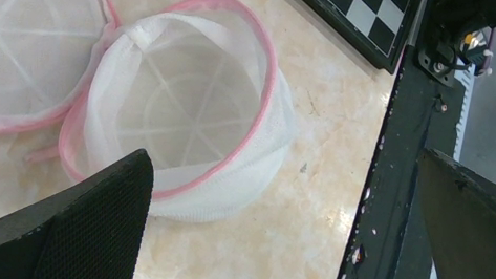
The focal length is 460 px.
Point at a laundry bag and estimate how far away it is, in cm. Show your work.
Location: (187, 100)
Opposite edges: (102, 58), (280, 164)
Size in pixels = sqrt((280 - 102)^2 + (164 - 58)^2) = 207 px
Real size ≈ 16.4 cm
Distance from the camera = focal length * real size / size in pixels = 460 * 16.4 / 207 = 36.4 cm
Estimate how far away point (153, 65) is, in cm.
37.8
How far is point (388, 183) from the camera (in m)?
0.51
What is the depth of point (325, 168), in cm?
46.3
